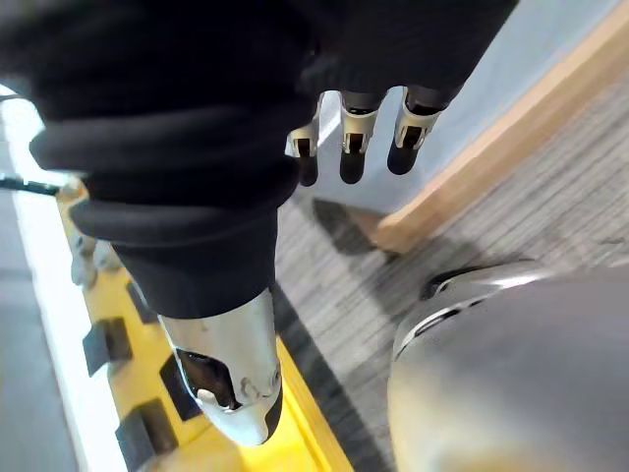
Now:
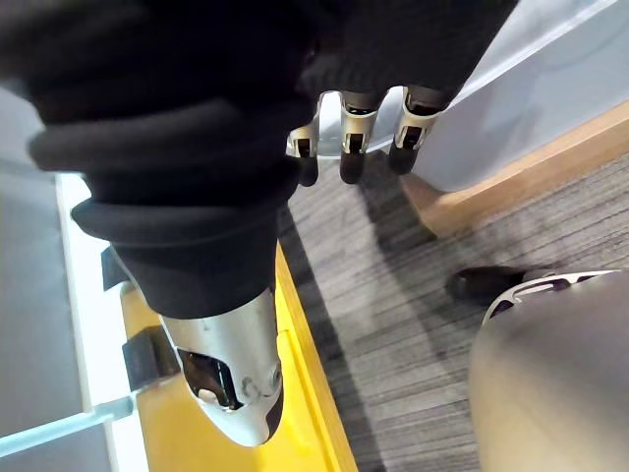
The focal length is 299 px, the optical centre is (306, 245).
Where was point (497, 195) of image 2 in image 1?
[439, 205]
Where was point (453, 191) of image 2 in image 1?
[397, 210]
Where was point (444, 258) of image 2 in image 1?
[412, 271]
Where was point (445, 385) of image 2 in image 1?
hidden
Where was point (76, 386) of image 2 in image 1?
out of view
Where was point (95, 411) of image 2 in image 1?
out of view
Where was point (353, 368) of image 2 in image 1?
[355, 400]
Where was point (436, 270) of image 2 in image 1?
[409, 284]
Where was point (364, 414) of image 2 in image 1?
[376, 448]
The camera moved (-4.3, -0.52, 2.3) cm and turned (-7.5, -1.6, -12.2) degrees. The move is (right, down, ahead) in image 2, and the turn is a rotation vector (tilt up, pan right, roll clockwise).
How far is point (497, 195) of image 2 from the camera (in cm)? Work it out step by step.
In image 1: (439, 205)
Lens distortion: small
Without the rotation = (439, 205) rotated by (7.5, 1.6, 12.2) degrees = (462, 195)
Parallax in x = 462 - 497 = -35 px
Pixels from centre = 462 - 306 = 156 px
Depth = (focal length × move right - pixels from centre × move ahead) / parallax = (299 × (-4.3) - 156 × 2.3) / (-35) = (-1285.7 - 358.8) / (-35) = -1644.5 / (-35) = 47.0 cm
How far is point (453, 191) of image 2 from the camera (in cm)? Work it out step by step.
In image 1: (397, 210)
Lens distortion: small
Without the rotation = (397, 210) rotated by (7.5, 1.6, 12.2) degrees = (418, 191)
Parallax in x = 418 - 453 = -35 px
Pixels from centre = 418 - 306 = 112 px
Depth = (focal length × move right - pixels from centre × move ahead) / parallax = (299 × (-4.3) - 112 × 2.3) / (-35) = (-1285.7 - 257.6) / (-35) = -1543.3 / (-35) = 44.1 cm
